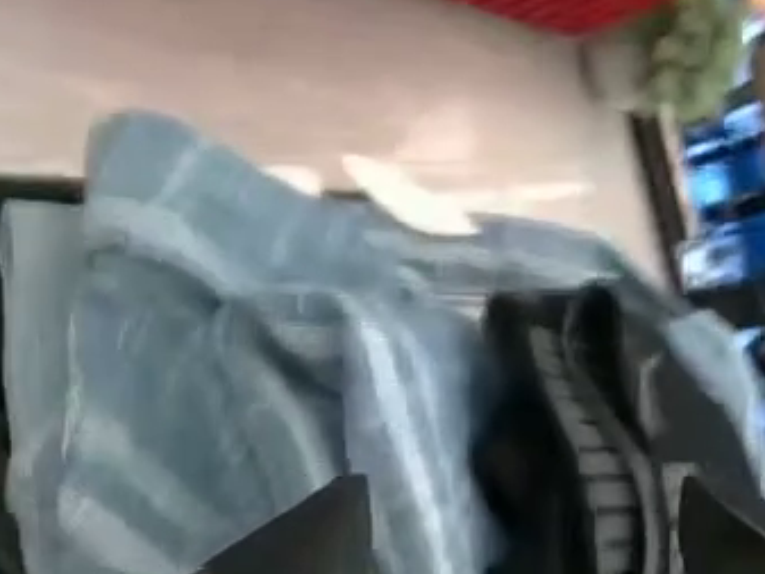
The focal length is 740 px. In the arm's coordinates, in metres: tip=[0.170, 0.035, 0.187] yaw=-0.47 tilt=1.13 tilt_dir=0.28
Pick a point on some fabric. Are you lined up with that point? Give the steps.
Fabric: pixel (248, 357)
Where the gripper would land if lowered vertically: (85, 552)
Gap right in the picture: about 0.011 m
Gap up in the picture: about 0.044 m
Picture right, in the arm's axes = (cos(yaw), sin(yaw)) = (cos(-0.47), sin(-0.47)) = (0.892, -0.453)
Picture up, in the arm's axes = (-sin(yaw), cos(yaw)) = (0.453, 0.892)
Move = gap right * picture right + gap up * picture up = 0.011 * (0.892, -0.453) + 0.044 * (0.453, 0.892) = (0.030, 0.034) m
New position = tip + move = (0.170, 0.035) + (0.030, 0.034) = (0.200, 0.069) m
Length of the move = sqrt(0.030^2 + 0.034^2) = 0.045 m
Lined up (within 0.02 m)? 0.045 >= 0.02, so no
